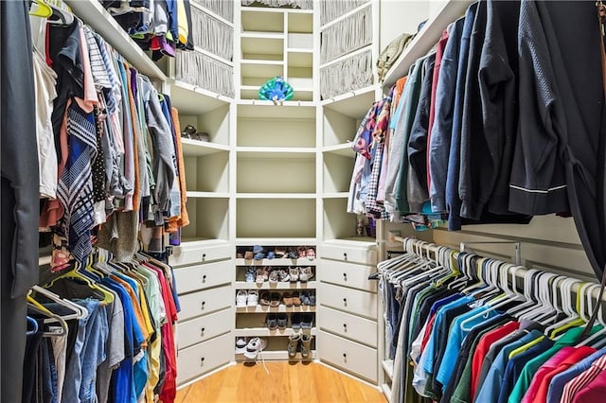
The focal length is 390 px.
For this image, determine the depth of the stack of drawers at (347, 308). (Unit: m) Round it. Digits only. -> 2.8
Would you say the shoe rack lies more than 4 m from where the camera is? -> no
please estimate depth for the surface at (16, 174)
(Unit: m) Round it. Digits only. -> 1.0
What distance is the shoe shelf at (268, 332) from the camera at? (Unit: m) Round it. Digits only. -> 2.9
